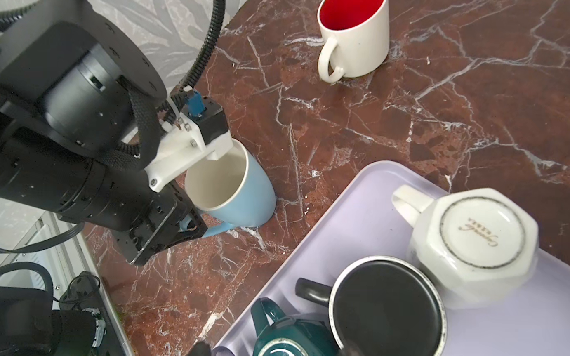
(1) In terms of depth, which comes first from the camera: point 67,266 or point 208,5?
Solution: Point 67,266 is in front.
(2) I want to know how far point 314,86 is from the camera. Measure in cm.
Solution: About 44.1 centimetres.
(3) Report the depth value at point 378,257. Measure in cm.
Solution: The depth is 22.0 centimetres.
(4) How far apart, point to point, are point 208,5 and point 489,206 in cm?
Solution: Estimated: 62.9 centimetres.
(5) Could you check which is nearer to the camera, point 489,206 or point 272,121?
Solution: Point 489,206 is closest.
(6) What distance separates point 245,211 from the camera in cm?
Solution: It's 31.8 centimetres away.
